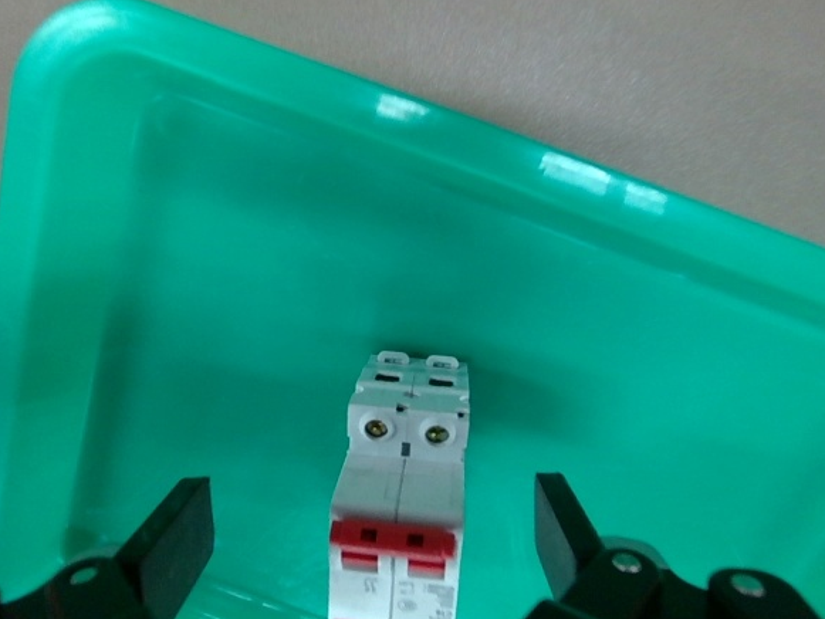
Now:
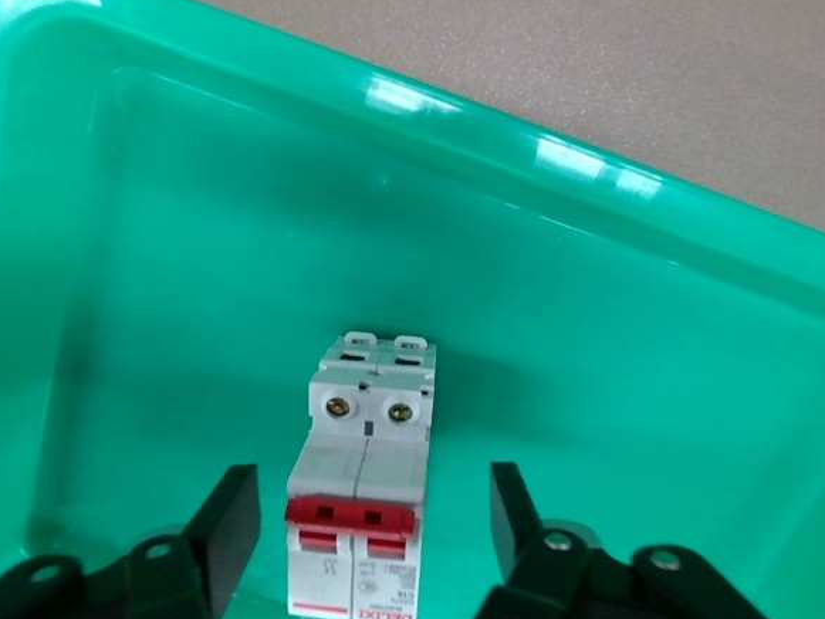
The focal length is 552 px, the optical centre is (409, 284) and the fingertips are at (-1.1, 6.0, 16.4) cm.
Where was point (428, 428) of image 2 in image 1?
[464, 449]
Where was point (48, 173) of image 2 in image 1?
[92, 197]
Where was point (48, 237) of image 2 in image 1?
[92, 255]
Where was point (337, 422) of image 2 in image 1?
[374, 443]
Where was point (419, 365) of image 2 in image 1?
[453, 386]
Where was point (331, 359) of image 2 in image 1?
[367, 380]
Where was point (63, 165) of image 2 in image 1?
[105, 189]
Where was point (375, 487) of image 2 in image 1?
[416, 509]
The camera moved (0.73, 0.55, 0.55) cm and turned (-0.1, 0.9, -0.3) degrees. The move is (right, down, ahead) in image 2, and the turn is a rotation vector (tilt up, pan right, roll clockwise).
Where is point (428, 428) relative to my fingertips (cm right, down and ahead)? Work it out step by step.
Match in image 1: (464, 449)
Lens distortion: small
Corrected for the turn = (464, 449) rotated by (0.1, -0.9, 0.3) degrees = (454, 448)
Parallax in x = 454 - 428 = 26 px
Pixels from centre = 454 - 409 = 45 px
Depth = (focal length * move right - pixels from centre * move ahead) / parallax = (552 * 0.73 - 45 * 0.55) / 26 = (402.96 - 24.75) / 26 = 378.21 / 26 = 14.5 cm
Right of the camera = (x - centre x) * depth / focal length = (428 - 409) * 14.5 / 552 = 0.5 cm
Down from the camera = (y - centre y) * depth / focal length = (428 - 284) * 14.5 / 552 = 3.8 cm
From the fingertips = (right, down, depth) - fingertips = (0.5, 3.8, 14.5) - (-1.1, 6.0, 16.4) = (1.6, -2.2, -1.9) cm
Would the fingertips close on that exact spot? no
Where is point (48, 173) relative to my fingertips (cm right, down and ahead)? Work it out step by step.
Match in image 1: (92, 197)
Lens distortion: small
Corrected for the turn = (92, 197) rotated by (0.1, -0.9, 0.3) degrees = (81, 194)
Parallax in x = 81 - 48 = 33 px
Pixels from centre = 81 - 409 = -328 px
Depth = (focal length * move right - pixels from centre * move ahead) / parallax = (552 * 0.73 - (-328) * 0.55) / 33 = (402.96 - (-180.4)) / 33 = 583.36 / 33 = 17.7 cm
Right of the camera = (x - centre x) * depth / focal length = (48 - 409) * 17.7 / 552 = -11.6 cm
Down from the camera = (y - centre y) * depth / focal length = (173 - 284) * 17.7 / 552 = -3.6 cm
From the fingertips = (right, down, depth) - fingertips = (-11.6, -3.6, 17.7) - (-1.1, 6.0, 16.4) = (-10.5, -9.6, 1.3) cm
Would the fingertips close on that exact spot? no
